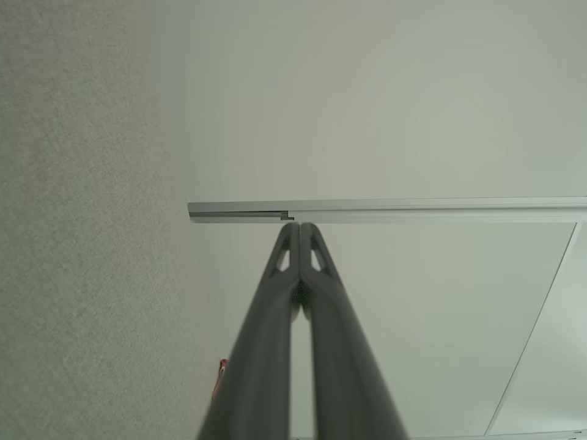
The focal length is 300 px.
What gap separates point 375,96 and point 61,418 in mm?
645

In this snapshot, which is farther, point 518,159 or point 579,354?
point 579,354

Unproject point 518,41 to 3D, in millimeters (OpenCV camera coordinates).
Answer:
(438, -348, 537)

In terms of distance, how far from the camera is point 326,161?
67.2 centimetres

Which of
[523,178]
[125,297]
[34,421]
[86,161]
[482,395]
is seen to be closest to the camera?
[34,421]

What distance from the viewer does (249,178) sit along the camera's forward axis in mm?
699

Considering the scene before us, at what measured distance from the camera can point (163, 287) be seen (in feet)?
1.097

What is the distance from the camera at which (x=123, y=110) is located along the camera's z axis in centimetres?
26.5

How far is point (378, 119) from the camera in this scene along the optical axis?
62.4 centimetres

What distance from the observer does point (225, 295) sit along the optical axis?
85.2 centimetres

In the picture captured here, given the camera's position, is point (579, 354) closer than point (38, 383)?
No

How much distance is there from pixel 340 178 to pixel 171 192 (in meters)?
0.420

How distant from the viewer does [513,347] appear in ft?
2.737

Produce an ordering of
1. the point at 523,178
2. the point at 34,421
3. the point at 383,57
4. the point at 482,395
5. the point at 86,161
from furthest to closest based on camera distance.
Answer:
the point at 482,395
the point at 523,178
the point at 383,57
the point at 86,161
the point at 34,421

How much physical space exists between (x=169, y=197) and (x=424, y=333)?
77.2cm

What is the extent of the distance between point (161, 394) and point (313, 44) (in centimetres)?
60.6

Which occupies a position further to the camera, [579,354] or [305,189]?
[579,354]

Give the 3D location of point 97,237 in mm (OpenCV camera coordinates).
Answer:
(-146, 13, 229)

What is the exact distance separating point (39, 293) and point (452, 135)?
2.292 ft

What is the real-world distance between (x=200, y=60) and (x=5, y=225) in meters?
0.540

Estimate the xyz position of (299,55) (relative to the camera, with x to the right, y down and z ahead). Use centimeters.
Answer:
(1.3, -32.5, 57.9)

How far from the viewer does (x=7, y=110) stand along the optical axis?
6.29 inches

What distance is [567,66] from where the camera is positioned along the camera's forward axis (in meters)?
0.542
